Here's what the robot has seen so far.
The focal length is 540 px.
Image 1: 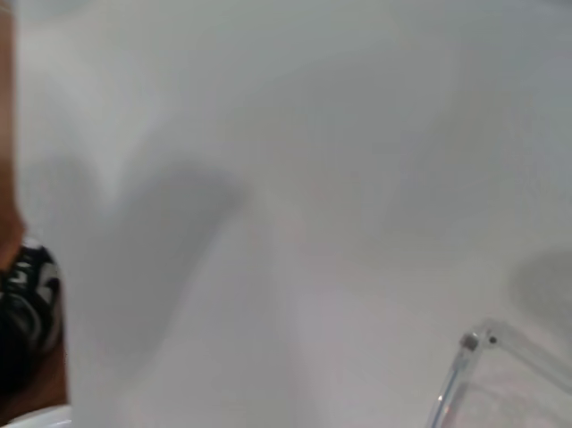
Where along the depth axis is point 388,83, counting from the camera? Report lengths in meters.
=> 0.298 m
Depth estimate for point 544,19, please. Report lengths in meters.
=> 0.298 m
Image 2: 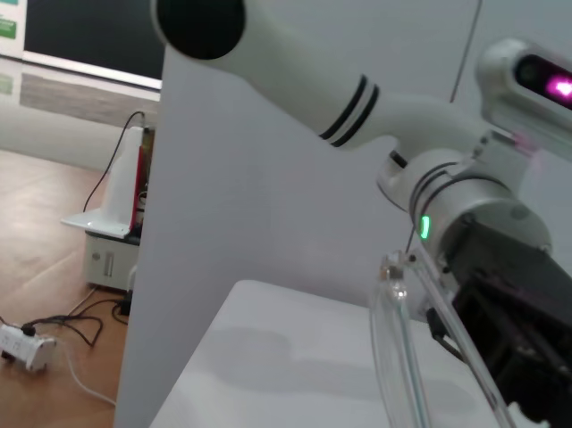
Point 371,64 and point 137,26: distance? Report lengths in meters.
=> 2.117 m
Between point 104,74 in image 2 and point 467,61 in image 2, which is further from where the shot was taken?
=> point 104,74 in image 2
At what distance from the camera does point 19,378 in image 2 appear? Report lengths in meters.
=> 1.406 m
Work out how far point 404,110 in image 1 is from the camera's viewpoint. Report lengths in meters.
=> 0.290 m
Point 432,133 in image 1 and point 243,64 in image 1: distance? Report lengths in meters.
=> 0.117 m
